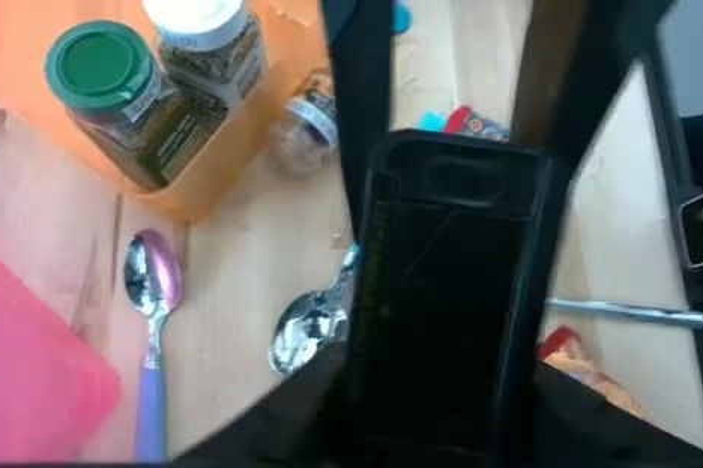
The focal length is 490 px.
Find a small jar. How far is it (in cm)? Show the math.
Pixel: (129, 110)
Opposite edges: (86, 131), (161, 74)
Apparent size = √((161 − 86)² + (131 − 74)²) = 94 px
Physical size ≈ 4.4 cm
Distance from the camera = focal length × physical size / apparent size = 490 × 4.4 / 94 = 22.9 cm
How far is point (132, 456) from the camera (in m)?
0.270
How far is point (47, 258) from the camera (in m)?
0.294
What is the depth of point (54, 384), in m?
0.277
